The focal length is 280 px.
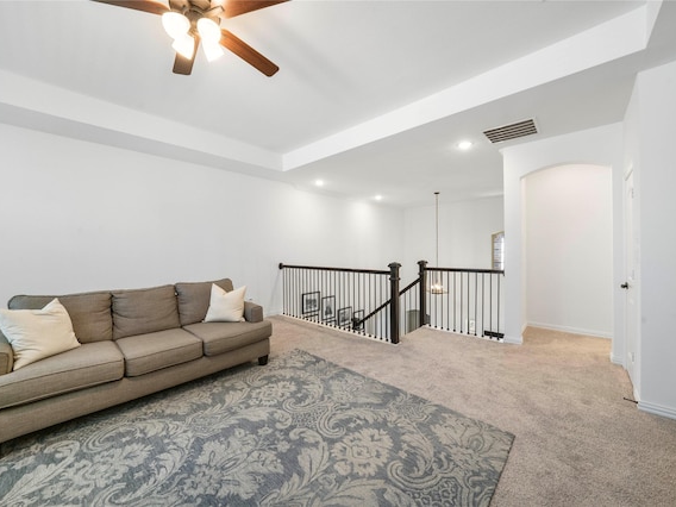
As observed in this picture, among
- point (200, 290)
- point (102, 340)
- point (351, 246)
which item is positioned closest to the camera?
point (102, 340)

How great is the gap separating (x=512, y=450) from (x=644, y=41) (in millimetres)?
2891

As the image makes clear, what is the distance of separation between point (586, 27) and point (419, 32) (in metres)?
1.24

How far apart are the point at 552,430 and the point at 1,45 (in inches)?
204

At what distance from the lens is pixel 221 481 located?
156 cm

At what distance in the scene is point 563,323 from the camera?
14.9ft

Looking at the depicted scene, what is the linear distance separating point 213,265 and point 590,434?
4.70 m

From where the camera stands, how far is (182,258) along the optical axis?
4194mm

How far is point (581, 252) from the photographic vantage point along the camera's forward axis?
14.6ft

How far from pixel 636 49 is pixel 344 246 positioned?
18.5 ft

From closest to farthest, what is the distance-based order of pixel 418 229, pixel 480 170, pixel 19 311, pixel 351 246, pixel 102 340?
pixel 19 311 → pixel 102 340 → pixel 480 170 → pixel 351 246 → pixel 418 229

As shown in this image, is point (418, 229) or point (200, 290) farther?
point (418, 229)

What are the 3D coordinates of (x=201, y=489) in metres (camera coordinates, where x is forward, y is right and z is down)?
(1.50, -0.75, 1.29)

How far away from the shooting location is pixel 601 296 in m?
4.29

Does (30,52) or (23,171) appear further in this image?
(23,171)

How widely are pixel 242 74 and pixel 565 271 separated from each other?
529 centimetres

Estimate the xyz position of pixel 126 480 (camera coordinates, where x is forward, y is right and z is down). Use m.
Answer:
(1.55, -1.21, 1.29)

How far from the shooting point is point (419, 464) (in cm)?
171

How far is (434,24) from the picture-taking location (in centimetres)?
210

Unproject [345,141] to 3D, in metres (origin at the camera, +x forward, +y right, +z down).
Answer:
(3.84, 0.09, -1.54)

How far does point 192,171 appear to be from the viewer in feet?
14.0

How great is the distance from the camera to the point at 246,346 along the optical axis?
9.60 feet
